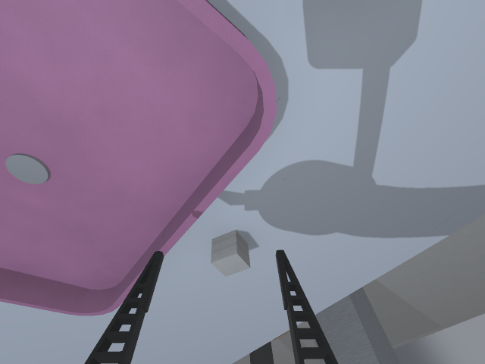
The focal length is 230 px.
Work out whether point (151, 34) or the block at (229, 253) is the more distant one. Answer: The block at (229, 253).
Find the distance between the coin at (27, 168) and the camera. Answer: 16.0 cm.
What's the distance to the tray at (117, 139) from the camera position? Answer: 15.3 cm.
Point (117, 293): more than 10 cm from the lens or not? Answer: Yes.
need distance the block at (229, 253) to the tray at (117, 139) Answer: 12.9 cm.
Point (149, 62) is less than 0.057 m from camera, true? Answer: No.
